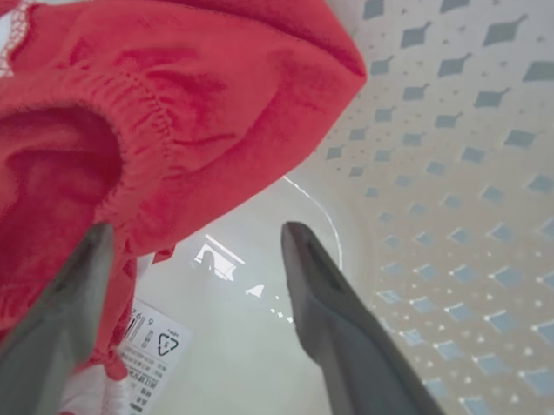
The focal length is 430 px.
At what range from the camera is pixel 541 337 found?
0.363ft

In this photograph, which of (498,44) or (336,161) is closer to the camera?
(498,44)

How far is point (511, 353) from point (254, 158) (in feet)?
0.273

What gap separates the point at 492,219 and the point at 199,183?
0.080 metres

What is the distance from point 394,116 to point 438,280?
52mm

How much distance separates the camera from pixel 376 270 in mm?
162

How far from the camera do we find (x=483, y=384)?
120mm

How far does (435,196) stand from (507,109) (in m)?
0.033

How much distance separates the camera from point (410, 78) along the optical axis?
121 millimetres

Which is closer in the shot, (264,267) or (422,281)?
(422,281)

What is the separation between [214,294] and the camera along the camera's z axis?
0.566ft

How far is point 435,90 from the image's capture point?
12.0cm

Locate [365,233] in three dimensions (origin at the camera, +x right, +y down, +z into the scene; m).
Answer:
(0.032, 0.010, 0.163)

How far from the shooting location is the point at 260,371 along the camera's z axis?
6.77 inches

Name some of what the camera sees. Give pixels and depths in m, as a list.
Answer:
- cream basket (510, 150): 0.115 m

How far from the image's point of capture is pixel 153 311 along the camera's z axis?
16.5cm

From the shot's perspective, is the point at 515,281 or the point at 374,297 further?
the point at 374,297

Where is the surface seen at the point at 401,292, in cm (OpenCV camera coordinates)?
(4.2, 2.9, 15.2)
